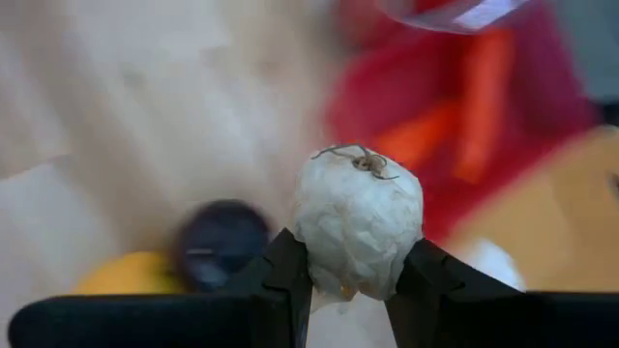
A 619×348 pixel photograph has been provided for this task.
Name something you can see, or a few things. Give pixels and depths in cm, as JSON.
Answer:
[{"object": "white garlic", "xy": [358, 230], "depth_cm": 8.4}]

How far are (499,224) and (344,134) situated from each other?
17.3cm

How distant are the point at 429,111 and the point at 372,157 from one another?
7.17 inches

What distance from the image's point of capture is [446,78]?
0.891 feet

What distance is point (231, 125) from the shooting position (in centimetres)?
23.0

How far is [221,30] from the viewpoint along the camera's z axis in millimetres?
231

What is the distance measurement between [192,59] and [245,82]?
0.130 ft

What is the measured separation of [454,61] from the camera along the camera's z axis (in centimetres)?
26.7

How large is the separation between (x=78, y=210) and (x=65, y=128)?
5.4cm

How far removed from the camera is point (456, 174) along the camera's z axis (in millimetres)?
237

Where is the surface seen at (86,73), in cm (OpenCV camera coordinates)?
(-14.9, -6.8, 20.5)

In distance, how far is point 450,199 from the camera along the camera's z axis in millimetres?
223

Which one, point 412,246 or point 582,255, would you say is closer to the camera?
point 412,246

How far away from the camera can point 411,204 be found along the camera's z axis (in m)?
0.088

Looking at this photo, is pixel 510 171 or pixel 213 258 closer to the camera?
pixel 213 258

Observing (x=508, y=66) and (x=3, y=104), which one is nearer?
(x=3, y=104)

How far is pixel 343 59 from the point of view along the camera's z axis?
25.7 centimetres

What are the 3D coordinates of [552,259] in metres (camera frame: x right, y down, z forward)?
(0.231, 0.080, 0.298)
